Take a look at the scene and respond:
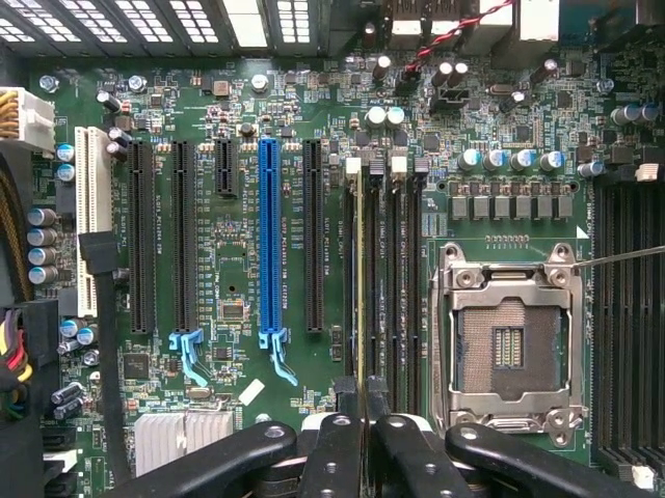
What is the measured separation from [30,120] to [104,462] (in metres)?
0.16

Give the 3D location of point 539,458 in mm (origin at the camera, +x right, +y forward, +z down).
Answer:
(47, 92, 46)

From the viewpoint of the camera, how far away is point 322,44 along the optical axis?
0.617 feet

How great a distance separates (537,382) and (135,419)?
198 millimetres

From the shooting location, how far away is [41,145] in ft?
0.60

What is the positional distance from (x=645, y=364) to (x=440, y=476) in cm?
18.2

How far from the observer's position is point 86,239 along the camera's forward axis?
174 mm

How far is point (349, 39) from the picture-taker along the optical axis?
0.646 feet

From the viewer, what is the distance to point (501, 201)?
0.20 metres

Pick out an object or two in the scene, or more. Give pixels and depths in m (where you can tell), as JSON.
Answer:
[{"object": "ram", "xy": [361, 270]}, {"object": "motherboard", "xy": [240, 270], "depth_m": 0.199}, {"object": "open processor socket", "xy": [509, 348], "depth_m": 0.200}]

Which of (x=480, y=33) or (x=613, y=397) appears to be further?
(x=613, y=397)

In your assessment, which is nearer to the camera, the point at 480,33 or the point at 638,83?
the point at 480,33

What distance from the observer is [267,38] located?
0.596ft

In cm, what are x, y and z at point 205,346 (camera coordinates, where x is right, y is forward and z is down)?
(-6.1, 19.9, 4.5)

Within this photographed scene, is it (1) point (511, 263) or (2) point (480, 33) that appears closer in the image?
(2) point (480, 33)

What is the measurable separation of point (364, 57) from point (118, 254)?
0.15m

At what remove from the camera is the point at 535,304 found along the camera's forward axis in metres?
0.20

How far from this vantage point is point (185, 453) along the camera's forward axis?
19.0 centimetres
